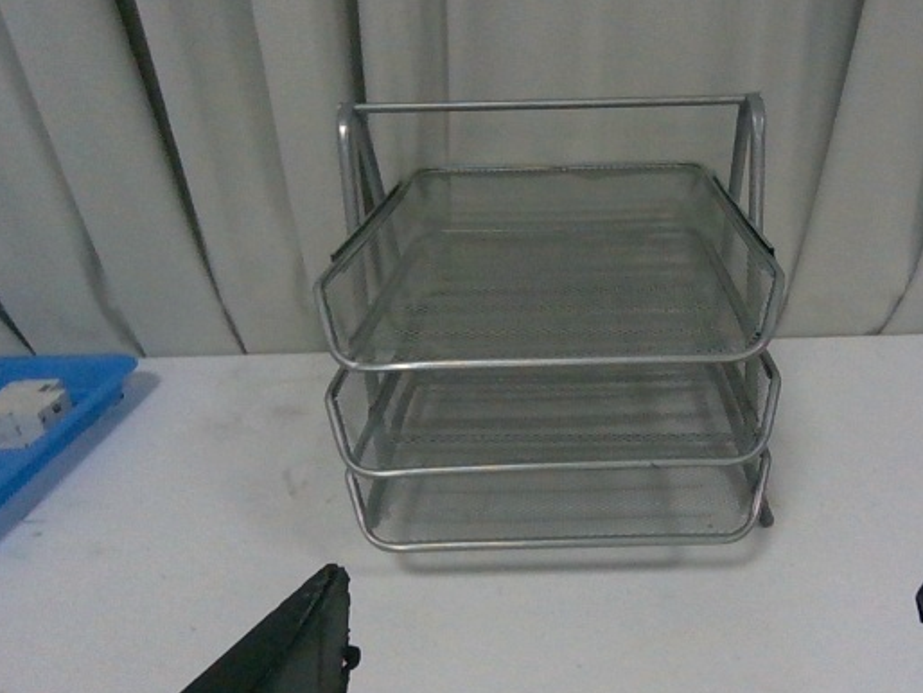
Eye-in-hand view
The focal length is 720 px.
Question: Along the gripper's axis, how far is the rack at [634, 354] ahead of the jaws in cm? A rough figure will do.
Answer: Roughly 27 cm.

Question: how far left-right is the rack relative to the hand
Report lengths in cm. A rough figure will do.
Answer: Right: 3 cm.

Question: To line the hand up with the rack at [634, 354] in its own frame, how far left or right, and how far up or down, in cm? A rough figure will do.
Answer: Right: 3 cm and down: 10 cm.

